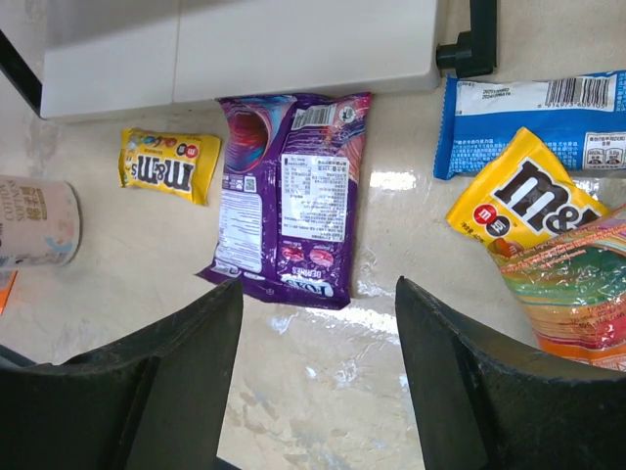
Seen through the back of a slide of this image, which side holds the orange-striped packet at (578,294), right or left?
[a] left
[b] right
Answer:
a
If I poke the yellow bag at (168,164) on its right side, will it slide toward the centre of the photo?
[a] no
[b] yes
Answer:
a
